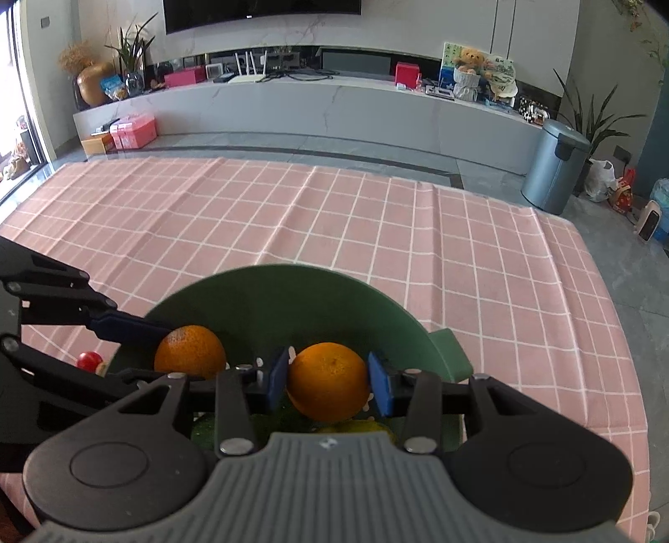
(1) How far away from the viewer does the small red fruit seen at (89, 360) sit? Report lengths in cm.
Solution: 20.2 centimeters.
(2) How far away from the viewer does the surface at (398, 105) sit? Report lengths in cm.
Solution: 131.9 centimeters.
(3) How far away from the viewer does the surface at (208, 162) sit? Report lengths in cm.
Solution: 47.4 centimeters.
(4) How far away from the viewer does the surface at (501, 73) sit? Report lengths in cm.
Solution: 117.1 centimeters.
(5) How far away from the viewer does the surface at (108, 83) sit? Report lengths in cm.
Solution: 147.2 centimeters.
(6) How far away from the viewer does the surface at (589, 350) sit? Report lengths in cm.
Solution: 24.1 centimeters.
